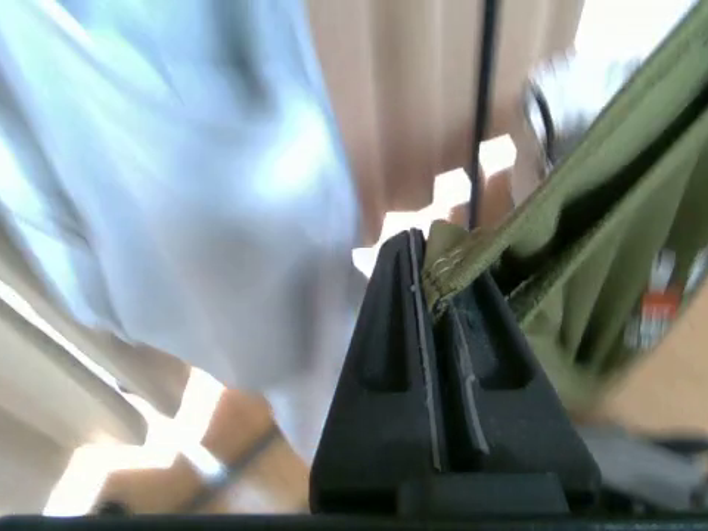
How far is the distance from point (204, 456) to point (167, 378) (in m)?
0.168

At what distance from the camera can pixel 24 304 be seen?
23.57 inches

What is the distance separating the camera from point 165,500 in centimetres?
86.6

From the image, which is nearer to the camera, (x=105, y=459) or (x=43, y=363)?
(x=43, y=363)

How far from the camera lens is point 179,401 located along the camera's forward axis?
917mm

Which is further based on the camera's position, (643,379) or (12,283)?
(643,379)

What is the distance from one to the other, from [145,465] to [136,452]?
29mm

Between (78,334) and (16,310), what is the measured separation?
0.095 metres

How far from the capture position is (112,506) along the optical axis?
2.866ft

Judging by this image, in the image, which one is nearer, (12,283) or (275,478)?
(12,283)

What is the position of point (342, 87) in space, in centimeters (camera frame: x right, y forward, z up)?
(-1.5, 69.3, 25.7)

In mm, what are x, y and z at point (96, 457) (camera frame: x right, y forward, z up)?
(-454, 874, -342)

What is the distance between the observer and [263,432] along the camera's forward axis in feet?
3.022

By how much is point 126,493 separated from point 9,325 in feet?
1.405

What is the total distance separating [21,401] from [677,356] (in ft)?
3.796

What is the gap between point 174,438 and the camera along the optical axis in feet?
3.029

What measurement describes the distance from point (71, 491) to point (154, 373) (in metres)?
0.254

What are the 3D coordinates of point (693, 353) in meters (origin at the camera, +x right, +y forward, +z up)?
(0.703, 0.933, -0.182)

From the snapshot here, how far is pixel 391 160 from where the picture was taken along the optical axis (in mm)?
859

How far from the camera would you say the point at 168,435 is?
0.922m

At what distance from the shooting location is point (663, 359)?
0.935m
